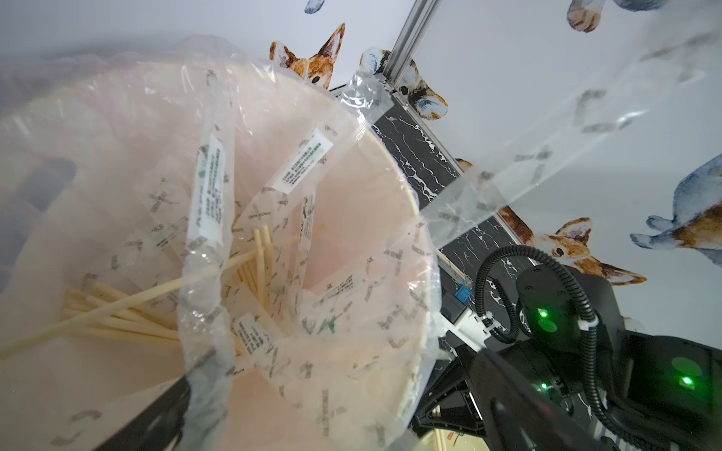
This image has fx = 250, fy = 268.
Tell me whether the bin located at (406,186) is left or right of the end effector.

right

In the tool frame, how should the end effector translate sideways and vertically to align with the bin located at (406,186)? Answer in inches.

right 1.2 inches; up 1.6 inches

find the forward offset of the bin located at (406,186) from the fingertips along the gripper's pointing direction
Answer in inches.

2.8 inches

